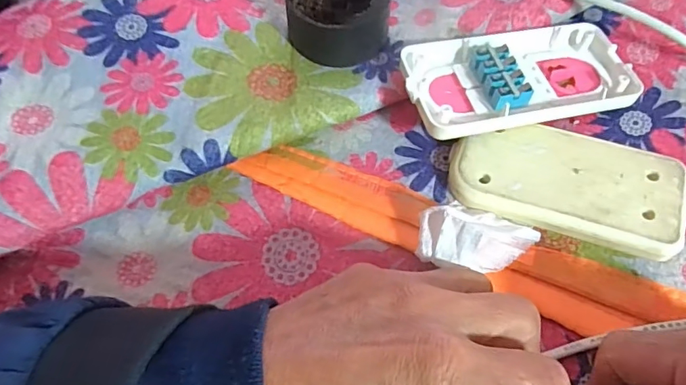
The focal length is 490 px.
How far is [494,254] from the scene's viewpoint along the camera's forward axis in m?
0.23

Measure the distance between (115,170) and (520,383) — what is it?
204 mm

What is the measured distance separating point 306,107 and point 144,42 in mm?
96

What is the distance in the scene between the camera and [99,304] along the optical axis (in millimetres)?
205

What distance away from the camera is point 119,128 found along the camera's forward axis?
25.2 centimetres

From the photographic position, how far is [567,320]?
8.82 inches

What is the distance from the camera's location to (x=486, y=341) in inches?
7.19

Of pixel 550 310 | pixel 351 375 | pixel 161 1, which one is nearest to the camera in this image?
pixel 351 375

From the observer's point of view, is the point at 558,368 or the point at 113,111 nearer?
the point at 558,368

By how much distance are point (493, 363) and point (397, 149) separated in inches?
5.41

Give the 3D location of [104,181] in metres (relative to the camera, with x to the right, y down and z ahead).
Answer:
(-0.114, -0.005, 0.245)

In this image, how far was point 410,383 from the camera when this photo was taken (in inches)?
6.03

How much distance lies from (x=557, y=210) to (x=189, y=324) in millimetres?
171

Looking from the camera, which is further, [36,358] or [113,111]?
[113,111]

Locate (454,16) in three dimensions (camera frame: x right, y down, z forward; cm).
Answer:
(6.6, -10.3, 28.7)

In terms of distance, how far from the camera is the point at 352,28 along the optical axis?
262 millimetres

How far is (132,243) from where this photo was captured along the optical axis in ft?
0.86

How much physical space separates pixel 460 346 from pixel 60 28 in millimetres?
264

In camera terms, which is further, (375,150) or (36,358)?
(375,150)

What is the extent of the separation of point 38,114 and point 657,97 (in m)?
0.33

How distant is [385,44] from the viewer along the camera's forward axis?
0.29 m

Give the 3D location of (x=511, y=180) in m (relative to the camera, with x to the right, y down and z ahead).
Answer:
(0.085, -0.006, 0.240)

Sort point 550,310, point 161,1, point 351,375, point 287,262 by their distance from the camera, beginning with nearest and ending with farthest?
point 351,375, point 550,310, point 287,262, point 161,1
